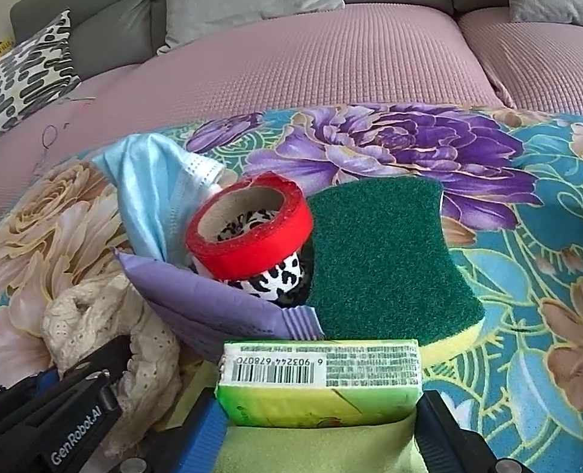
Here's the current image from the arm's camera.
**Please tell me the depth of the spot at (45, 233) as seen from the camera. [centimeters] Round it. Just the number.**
30

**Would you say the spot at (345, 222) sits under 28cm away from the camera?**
yes

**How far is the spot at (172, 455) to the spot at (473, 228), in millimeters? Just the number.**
183

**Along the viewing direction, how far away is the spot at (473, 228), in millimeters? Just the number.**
189

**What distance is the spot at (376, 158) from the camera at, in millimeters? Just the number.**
250

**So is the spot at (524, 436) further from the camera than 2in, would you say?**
yes

